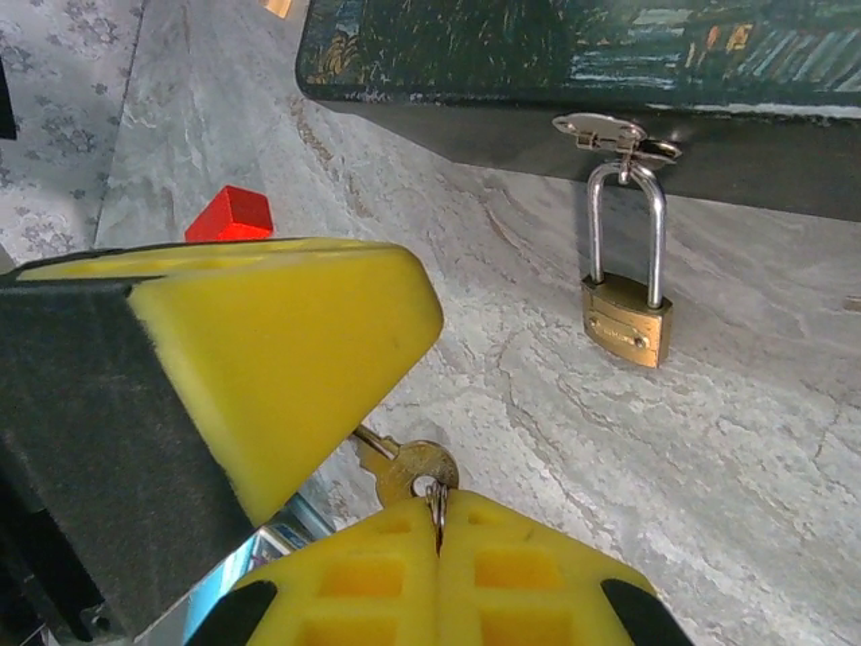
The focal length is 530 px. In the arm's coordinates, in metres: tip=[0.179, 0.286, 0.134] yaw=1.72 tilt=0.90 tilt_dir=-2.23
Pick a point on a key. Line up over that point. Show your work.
Key: pixel (410, 471)
Going straight down, the gripper lands at: (661, 463)
Gap right in the image ~ -0.002 m
Gap up in the image ~ 0.009 m
Image right, in the arm's axes = (cos(yaw), sin(yaw)) = (cos(1.72), sin(1.72)) = (-0.149, 0.989)
Image up, in the arm's axes = (-sin(yaw), cos(yaw)) = (-0.989, -0.149)
Move = gap right * image right + gap up * image up = -0.002 * (-0.149, 0.989) + 0.009 * (-0.989, -0.149) = (-0.009, -0.003) m
Goal = tip + move = (0.179, 0.286) + (-0.009, -0.003) = (0.170, 0.283) m
Length of the move = sqrt((-0.009)**2 + (-0.003)**2) = 0.009 m
Lined up before the move (within 0.02 m)? 0.009 < 0.02, so yes
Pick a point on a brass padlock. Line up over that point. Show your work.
Brass padlock: pixel (626, 322)
Going straight down, the gripper lands at: (661, 463)
Gap right in the image ~ 0.001 m
Gap up in the image ~ 0.046 m
Image right, in the arm's axes = (cos(yaw), sin(yaw)) = (cos(1.72), sin(1.72)) = (-0.149, 0.989)
Image up, in the arm's axes = (-sin(yaw), cos(yaw)) = (-0.989, -0.149)
Move = gap right * image right + gap up * image up = 0.001 * (-0.149, 0.989) + 0.046 * (-0.989, -0.149) = (-0.046, -0.006) m
Goal = tip + move = (0.179, 0.286) + (-0.046, -0.006) = (0.133, 0.280) m
Length of the move = sqrt((-0.046)**2 + (-0.006)**2) = 0.046 m
Lined up before the move (within 0.02 m)? 0.046 >= 0.02, so no
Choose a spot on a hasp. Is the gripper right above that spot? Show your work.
Hasp: pixel (612, 132)
Going straight down, the gripper lands at: (661, 463)
Gap right in the image ~ 0.022 m, ignoring height (the point only appears left of the landing spot because of the viewpoint)
Gap up in the image ~ 0.082 m
Image right, in the arm's axes = (cos(yaw), sin(yaw)) = (cos(1.72), sin(1.72)) = (-0.149, 0.989)
Image up, in the arm's axes = (-sin(yaw), cos(yaw)) = (-0.989, -0.149)
Move = gap right * image right + gap up * image up = 0.022 * (-0.149, 0.989) + 0.082 * (-0.989, -0.149) = (-0.084, 0.010) m
Goal = tip + move = (0.179, 0.286) + (-0.084, 0.010) = (0.095, 0.296) m
Length of the move = sqrt((-0.084)**2 + 0.010**2) = 0.085 m
Lined up (within 0.02 m)? 0.085 >= 0.02, so no
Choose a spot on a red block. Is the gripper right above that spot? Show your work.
Red block: pixel (230, 214)
Going straight down, the gripper lands at: (661, 463)
Gap right in the image ~ -0.232 m
Gap up in the image ~ 0.141 m
Image right, in the arm's axes = (cos(yaw), sin(yaw)) = (cos(1.72), sin(1.72)) = (-0.149, 0.989)
Image up, in the arm's axes = (-sin(yaw), cos(yaw)) = (-0.989, -0.149)
Move = gap right * image right + gap up * image up = -0.232 * (-0.149, 0.989) + 0.141 * (-0.989, -0.149) = (-0.105, -0.250) m
Goal = tip + move = (0.179, 0.286) + (-0.105, -0.250) = (0.074, 0.036) m
Length of the move = sqrt((-0.105)**2 + (-0.250)**2) = 0.271 m
Lined up (within 0.02 m)? 0.271 >= 0.02, so no
